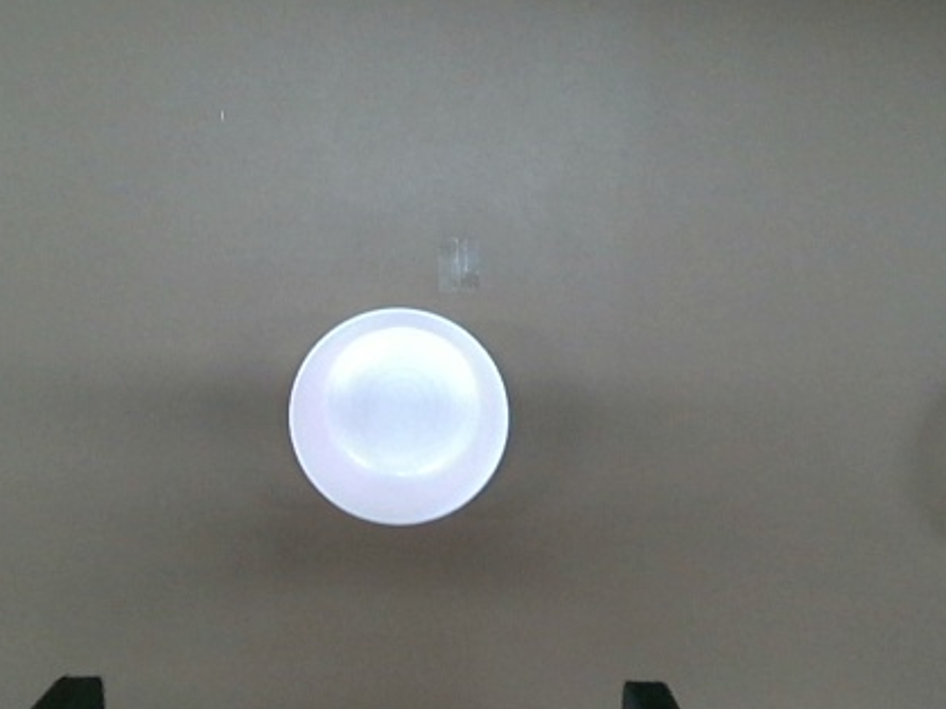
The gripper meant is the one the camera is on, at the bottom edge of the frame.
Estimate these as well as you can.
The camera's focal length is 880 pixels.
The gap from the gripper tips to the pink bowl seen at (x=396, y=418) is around 0.362 m.
